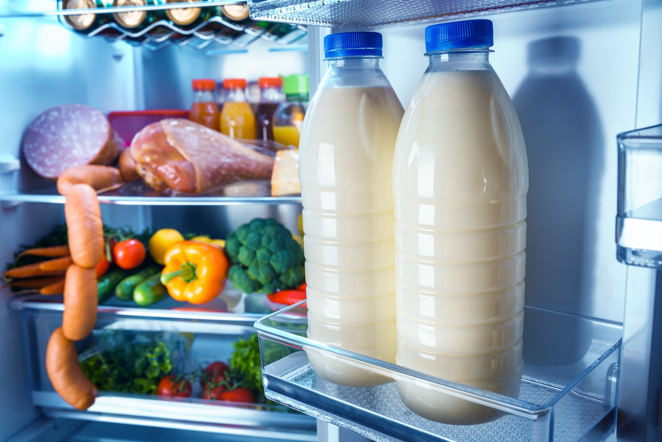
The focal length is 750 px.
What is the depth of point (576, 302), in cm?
66.2
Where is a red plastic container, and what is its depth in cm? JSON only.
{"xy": [139, 120], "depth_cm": 127.0}
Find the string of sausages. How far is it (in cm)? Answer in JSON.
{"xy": [77, 293], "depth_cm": 109.7}
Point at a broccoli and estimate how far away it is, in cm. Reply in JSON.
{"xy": [264, 257], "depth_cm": 110.7}
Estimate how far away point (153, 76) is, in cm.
132.9
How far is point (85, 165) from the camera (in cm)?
115.7
